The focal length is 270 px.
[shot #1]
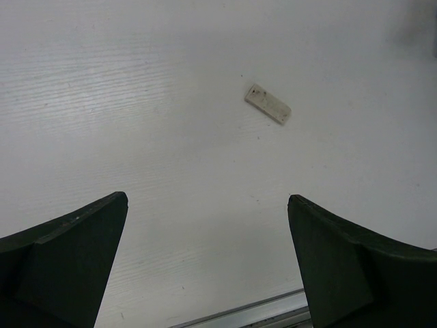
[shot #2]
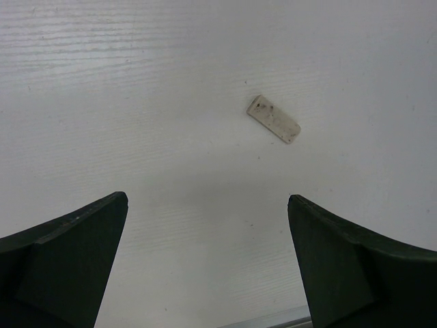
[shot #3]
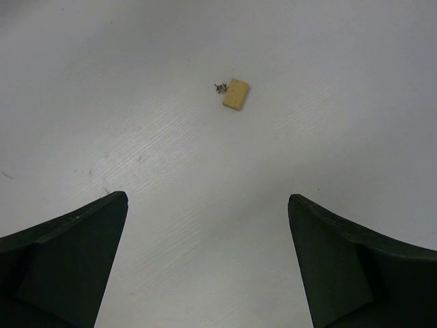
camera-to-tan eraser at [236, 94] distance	12.5 in
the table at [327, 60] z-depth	12.9 in
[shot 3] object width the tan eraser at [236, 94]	0.9 in
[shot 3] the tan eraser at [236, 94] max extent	1.4 in
